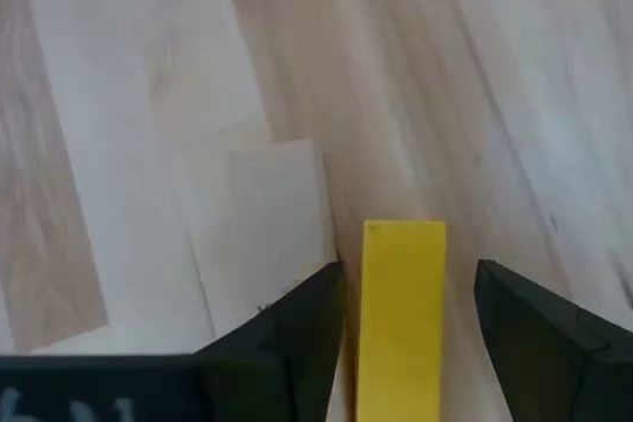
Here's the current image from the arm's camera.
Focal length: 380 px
the yellow bar block near 403,317 sideways correction: 1 mm left
